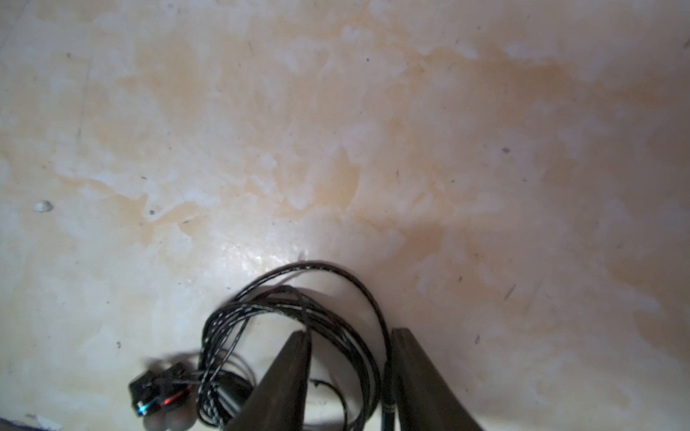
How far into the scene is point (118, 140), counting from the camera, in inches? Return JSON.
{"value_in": 3.7}
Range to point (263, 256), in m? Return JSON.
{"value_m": 0.098}
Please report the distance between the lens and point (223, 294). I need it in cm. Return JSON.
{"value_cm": 10.1}
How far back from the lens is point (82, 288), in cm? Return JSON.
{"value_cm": 10.5}
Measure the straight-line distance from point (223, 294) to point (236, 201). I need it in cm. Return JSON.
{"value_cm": 3.8}
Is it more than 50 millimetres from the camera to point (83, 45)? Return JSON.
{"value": true}
